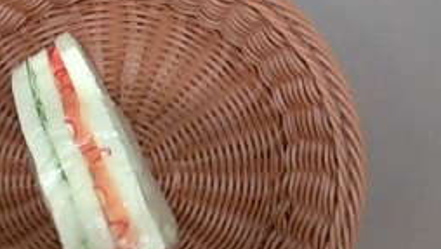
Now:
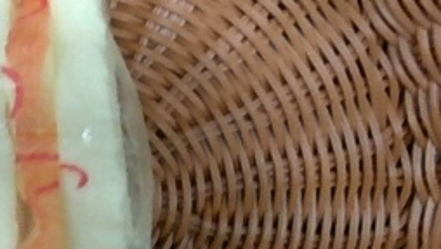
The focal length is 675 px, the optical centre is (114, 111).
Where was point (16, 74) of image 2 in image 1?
[71, 121]
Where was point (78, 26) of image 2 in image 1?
[89, 93]
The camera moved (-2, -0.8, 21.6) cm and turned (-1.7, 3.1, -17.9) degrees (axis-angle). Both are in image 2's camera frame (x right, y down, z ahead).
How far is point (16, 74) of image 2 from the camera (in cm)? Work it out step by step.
Match in image 1: (71, 121)
Lens distortion: small
Without the rotation = (71, 121) rotated by (1.7, -3.1, 17.9) degrees = (37, 82)
Parallax in x = 37 - 16 = 21 px
Pixels from centre = 37 - 114 = -77 px
Depth = (focal length * move right - pixels from centre * move ahead) / parallax = (675 * (-2) - (-77) * 21.6) / 21 = (-1350 - (-1663.2)) / 21 = 313.2 / 21 = 14.9 cm
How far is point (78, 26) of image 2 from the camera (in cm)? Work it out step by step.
Match in image 1: (89, 93)
Lens distortion: small
Without the rotation = (89, 93) rotated by (1.7, -3.1, 17.9) degrees = (63, 61)
Parallax in y = 61 - 26 = 35 px
Pixels from centre = 61 - 111 = -50 px
Depth = (focal length * move down - pixels from centre * move ahead) / parallax = (675 * (-0.8) - (-50) * 21.6) / 35 = (-540 - (-1080)) / 35 = 540 / 35 = 15.4 cm
